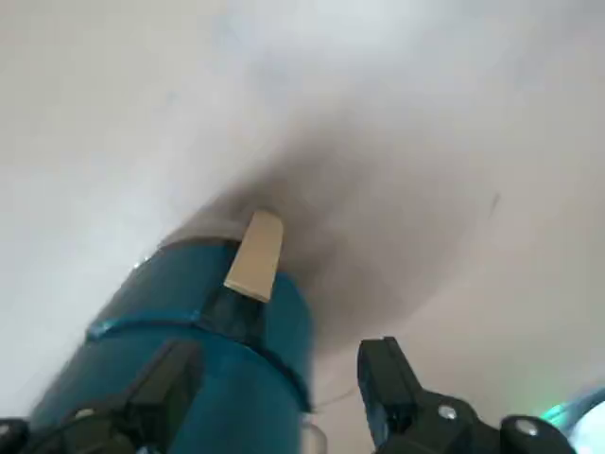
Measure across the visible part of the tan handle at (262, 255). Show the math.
True size ≈ 3.5 cm
Edges: (240, 246), (278, 262)
Size in pixels = √((278 − 240)² + (262 − 246)²) = 41 px
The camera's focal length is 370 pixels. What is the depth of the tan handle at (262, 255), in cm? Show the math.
Depth = focal length × true size ÷ size in pixels = 370 × 3.5 ÷ 41 = 31.6 cm
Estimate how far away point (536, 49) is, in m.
0.314
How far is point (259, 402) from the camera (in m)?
0.262
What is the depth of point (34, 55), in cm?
32.5
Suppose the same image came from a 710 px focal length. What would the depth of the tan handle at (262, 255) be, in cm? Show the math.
Depth = focal length × true size ÷ size in pixels = 710 × 3.5 ÷ 41 = 60.6 cm
